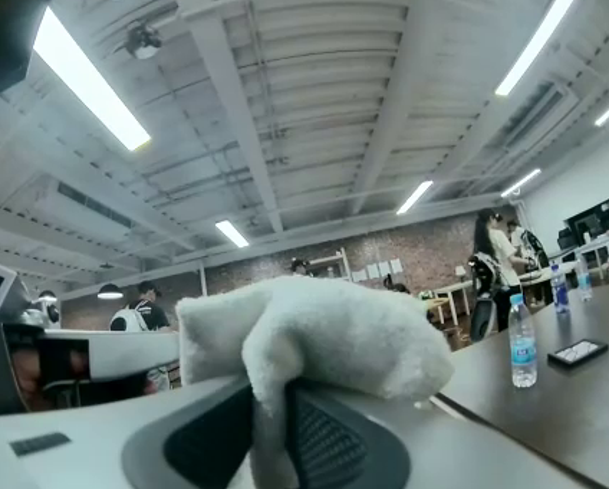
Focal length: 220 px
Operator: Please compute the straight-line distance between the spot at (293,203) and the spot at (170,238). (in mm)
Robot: 2347 millimeters
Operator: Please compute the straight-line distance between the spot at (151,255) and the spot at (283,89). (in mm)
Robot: 4138 millimeters
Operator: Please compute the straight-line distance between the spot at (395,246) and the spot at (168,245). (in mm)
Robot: 4929 millimeters
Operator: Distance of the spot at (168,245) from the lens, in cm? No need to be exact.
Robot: 407 centimeters
